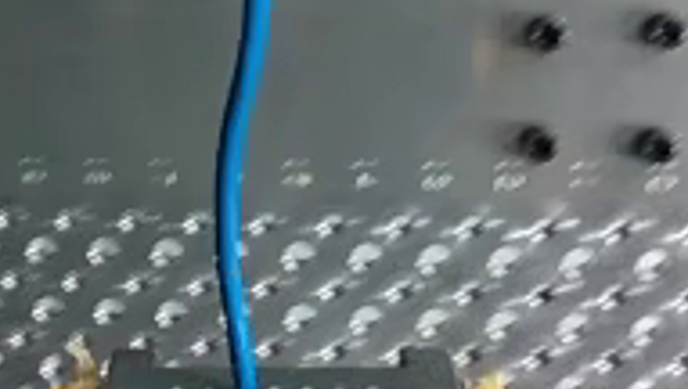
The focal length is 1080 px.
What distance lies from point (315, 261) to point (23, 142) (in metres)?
0.09

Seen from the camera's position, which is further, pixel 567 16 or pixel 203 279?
pixel 203 279

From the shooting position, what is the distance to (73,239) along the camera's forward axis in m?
0.33

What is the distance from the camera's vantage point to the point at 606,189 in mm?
305

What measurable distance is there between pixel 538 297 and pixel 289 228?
75mm

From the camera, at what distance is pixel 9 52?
310 millimetres

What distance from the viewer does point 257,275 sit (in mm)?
322

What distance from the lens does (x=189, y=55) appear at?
1.001ft

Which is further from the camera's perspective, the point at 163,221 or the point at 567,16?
the point at 163,221

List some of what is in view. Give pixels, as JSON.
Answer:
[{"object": "blue cable", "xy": [232, 163]}]

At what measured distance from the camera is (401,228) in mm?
314

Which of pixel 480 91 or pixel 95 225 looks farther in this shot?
pixel 95 225

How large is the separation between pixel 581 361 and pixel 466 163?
6.9 centimetres

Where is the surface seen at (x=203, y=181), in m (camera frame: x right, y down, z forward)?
(-0.041, -0.004, 0.316)

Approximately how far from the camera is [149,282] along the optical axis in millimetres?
327

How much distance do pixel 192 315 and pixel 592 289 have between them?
0.12 meters

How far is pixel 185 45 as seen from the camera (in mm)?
304

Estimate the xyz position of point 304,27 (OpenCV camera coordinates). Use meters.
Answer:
(-0.011, -0.046, 0.300)
